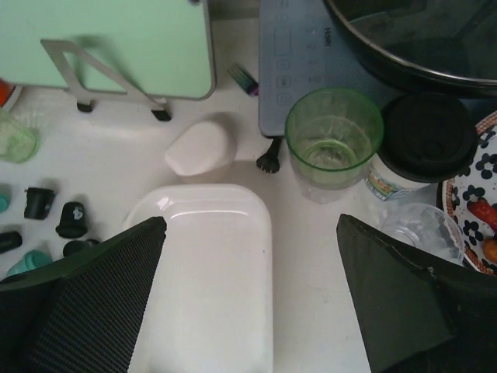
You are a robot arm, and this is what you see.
With sorted(objs, key=lambda o: -o.x), would the green cup at (x=334, y=126) appear after or before a detection at the image's centre column? Answer in JSON.
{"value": "before"}
If the gripper moved right, as seen from its wrist camera, would that carry it toward the green cup at (x=334, y=126)? Answer in JSON.
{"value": "yes"}
